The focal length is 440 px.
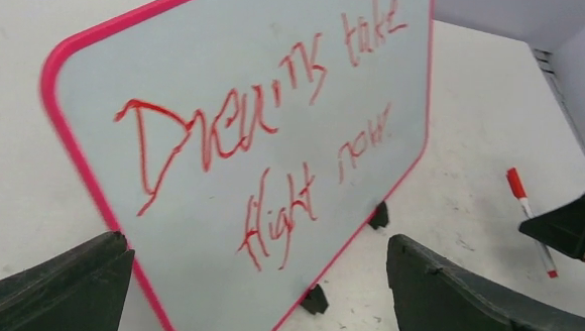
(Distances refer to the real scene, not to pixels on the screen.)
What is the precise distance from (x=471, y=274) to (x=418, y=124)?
471 millimetres

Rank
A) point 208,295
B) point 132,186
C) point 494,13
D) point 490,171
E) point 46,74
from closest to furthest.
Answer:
point 46,74, point 132,186, point 208,295, point 490,171, point 494,13

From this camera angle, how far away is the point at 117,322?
0.13 meters

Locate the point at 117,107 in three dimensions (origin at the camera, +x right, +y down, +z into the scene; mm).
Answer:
(-89, -29, 218)

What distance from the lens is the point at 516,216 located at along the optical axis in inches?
25.48

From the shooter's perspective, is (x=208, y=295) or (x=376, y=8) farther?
(x=376, y=8)

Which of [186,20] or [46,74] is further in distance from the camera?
[186,20]

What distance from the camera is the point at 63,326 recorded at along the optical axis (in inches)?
3.81

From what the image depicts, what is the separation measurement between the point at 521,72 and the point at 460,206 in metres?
0.40

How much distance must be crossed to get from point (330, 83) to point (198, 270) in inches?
7.35

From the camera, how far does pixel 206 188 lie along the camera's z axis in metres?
0.28

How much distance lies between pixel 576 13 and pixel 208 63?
2.925 feet

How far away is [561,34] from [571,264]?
52.2 centimetres

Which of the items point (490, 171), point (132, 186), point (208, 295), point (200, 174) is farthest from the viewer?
point (490, 171)

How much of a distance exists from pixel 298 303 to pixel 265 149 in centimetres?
17.7

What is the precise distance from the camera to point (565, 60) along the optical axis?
3.124 feet

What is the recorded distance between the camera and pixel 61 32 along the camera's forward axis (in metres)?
0.49

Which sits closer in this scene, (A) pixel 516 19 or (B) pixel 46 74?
(B) pixel 46 74

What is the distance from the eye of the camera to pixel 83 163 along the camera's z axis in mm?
210

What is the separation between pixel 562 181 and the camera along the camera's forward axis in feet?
2.42

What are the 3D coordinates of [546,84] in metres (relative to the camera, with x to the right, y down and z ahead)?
(0.489, -0.155, 0.872)

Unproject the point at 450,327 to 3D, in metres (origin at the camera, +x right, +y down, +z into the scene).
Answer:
(0.035, 0.036, 0.096)

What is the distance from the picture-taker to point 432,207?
59.0cm
